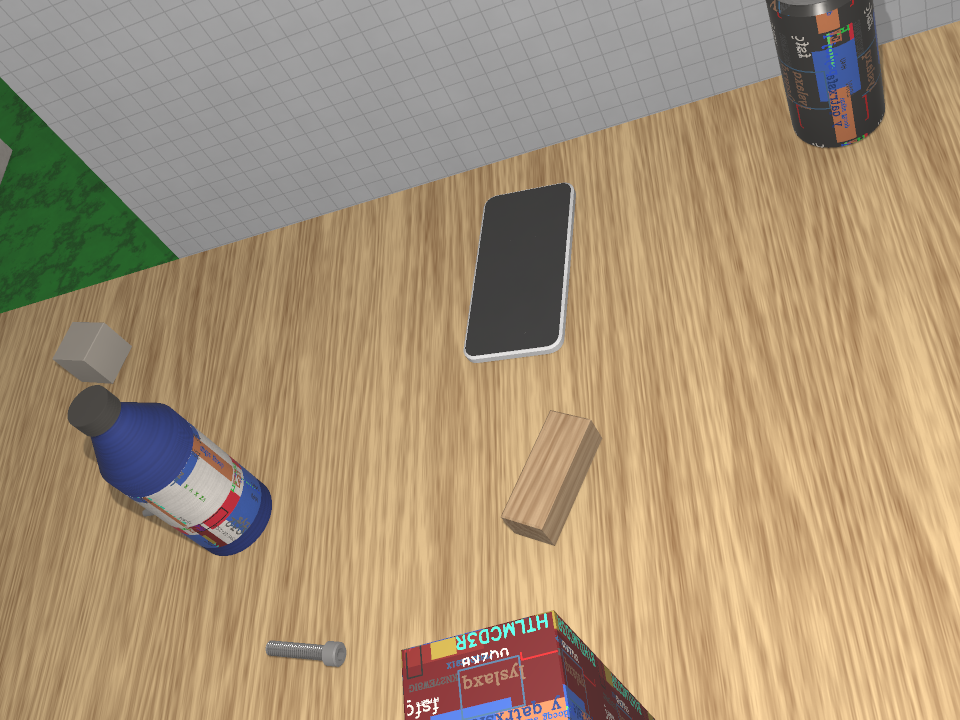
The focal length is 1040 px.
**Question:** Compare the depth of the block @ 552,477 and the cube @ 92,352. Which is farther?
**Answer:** the cube

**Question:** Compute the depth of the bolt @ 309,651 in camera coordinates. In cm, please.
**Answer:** 67 centimeters

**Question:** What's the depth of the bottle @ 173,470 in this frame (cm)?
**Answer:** 67 centimeters

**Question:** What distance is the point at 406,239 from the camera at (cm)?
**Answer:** 86 centimeters

